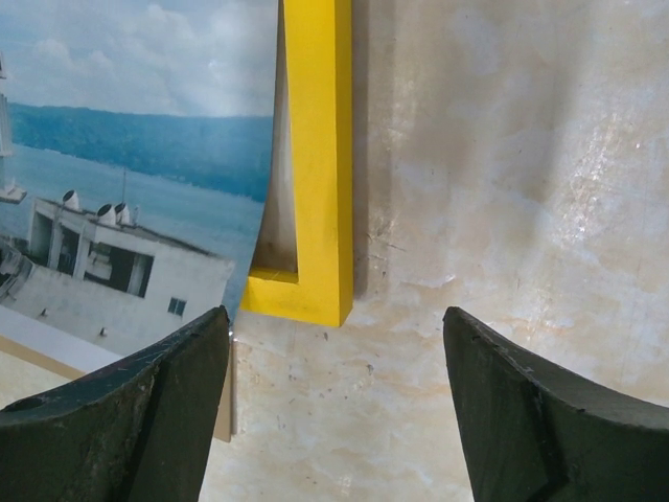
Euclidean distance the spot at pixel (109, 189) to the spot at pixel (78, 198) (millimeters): 22
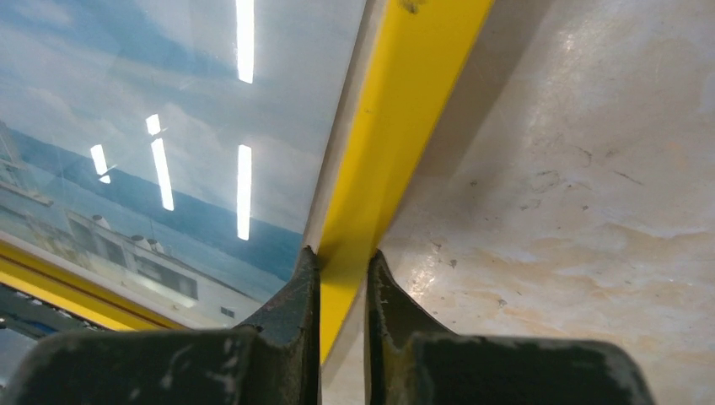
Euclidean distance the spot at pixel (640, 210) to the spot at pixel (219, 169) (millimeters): 153
